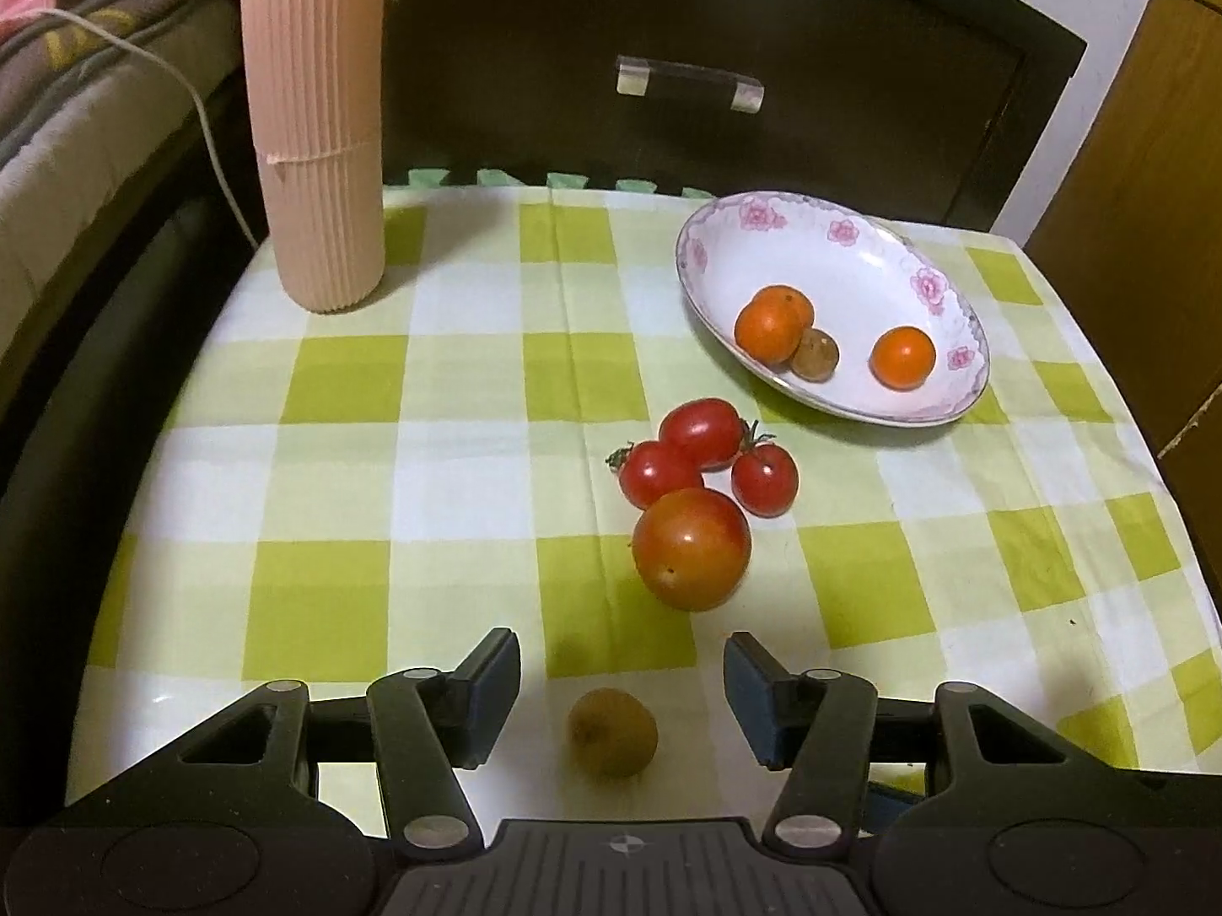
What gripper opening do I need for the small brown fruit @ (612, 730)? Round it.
3 cm
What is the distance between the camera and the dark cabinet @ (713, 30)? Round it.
29 cm
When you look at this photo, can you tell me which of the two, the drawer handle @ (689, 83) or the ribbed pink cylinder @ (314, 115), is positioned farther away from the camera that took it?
the drawer handle
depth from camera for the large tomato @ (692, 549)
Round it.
21 cm
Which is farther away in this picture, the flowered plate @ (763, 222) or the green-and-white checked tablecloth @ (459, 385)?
the flowered plate
